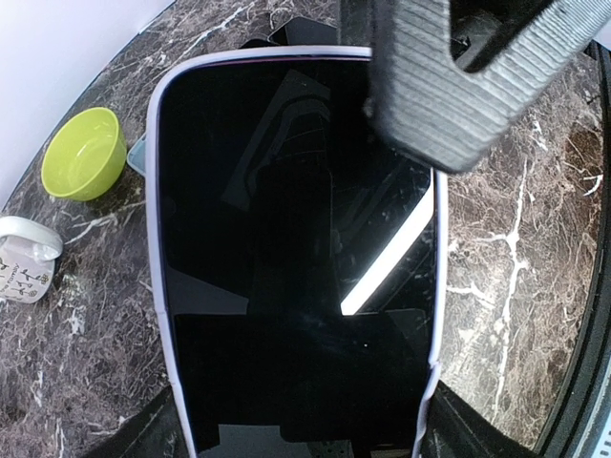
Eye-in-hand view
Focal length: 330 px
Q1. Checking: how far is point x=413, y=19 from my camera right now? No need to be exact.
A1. Roughly 0.04 m from the viewpoint.

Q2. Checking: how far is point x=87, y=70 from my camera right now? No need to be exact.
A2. Roughly 0.41 m from the viewpoint.

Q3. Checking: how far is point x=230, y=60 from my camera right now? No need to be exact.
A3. Roughly 0.07 m from the viewpoint.

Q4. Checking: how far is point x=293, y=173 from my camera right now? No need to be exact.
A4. Roughly 0.08 m from the viewpoint.

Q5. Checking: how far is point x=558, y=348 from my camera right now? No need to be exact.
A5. Roughly 0.23 m from the viewpoint.

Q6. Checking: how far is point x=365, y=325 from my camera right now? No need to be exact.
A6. Roughly 0.08 m from the viewpoint.

